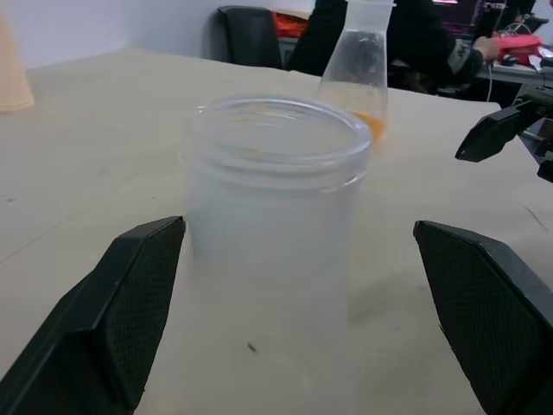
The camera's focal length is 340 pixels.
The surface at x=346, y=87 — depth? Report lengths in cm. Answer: Approximately 31.7 cm.
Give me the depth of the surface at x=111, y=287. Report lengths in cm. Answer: Estimated at 6.2 cm.
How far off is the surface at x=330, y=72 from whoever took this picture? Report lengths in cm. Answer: 31.9 cm, roughly.
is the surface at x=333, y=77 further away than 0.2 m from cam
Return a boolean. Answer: True
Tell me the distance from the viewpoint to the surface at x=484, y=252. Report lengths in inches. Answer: It's 2.8 in away.
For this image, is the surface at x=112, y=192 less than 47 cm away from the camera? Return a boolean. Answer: True
